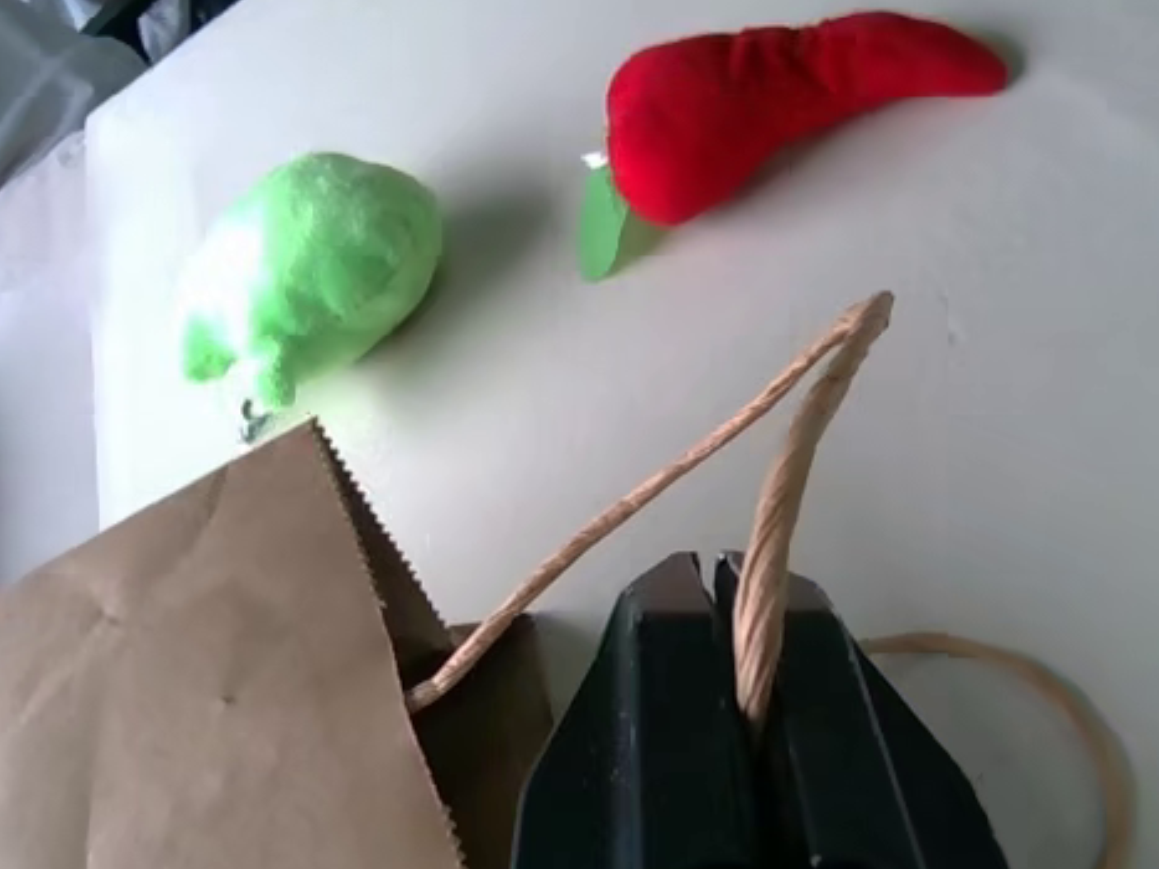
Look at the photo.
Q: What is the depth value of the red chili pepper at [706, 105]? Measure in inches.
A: Close to 9.8 in.
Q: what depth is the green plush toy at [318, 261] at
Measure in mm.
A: The depth is 273 mm.
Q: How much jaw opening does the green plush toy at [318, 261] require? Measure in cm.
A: 6.1 cm
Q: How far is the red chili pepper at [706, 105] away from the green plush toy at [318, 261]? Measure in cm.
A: roughly 11.4 cm
